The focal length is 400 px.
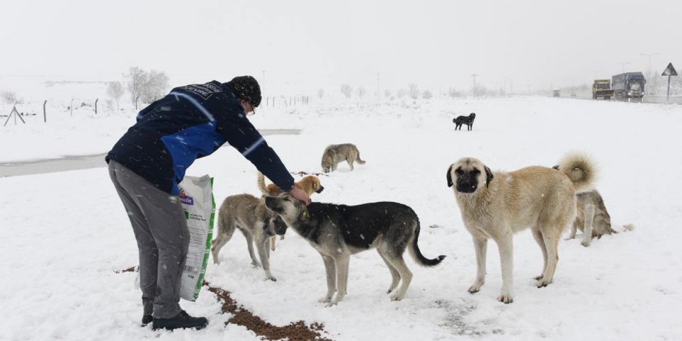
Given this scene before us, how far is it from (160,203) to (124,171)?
42 centimetres

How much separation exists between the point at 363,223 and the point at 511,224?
182 cm

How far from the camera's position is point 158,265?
3.94m

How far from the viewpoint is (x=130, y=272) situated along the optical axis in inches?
220

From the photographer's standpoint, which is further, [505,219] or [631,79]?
[631,79]

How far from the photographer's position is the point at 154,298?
4.11 m

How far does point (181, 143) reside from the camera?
12.2 ft

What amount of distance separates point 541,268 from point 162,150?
5.21 metres

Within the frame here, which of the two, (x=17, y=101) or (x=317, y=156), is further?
(x=17, y=101)

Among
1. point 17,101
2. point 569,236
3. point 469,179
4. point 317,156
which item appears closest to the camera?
point 469,179

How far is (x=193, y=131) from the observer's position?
373 cm

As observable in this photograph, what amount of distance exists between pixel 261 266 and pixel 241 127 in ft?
10.2

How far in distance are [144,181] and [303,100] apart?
238 ft

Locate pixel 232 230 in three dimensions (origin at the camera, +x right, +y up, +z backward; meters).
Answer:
(-1.76, -0.98, -6.51)

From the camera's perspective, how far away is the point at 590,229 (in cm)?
645

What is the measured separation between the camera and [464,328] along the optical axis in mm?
4191

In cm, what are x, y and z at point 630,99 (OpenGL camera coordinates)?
(3342, 816, -4669)

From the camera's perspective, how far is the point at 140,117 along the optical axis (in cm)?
395

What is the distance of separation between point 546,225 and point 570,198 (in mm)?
476

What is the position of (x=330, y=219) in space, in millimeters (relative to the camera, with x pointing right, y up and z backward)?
(-131, -621, -5090)

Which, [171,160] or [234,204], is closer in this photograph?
[171,160]

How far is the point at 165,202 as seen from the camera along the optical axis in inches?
147

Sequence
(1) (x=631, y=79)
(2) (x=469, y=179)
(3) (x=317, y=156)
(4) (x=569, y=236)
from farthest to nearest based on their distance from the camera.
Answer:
1. (1) (x=631, y=79)
2. (3) (x=317, y=156)
3. (4) (x=569, y=236)
4. (2) (x=469, y=179)
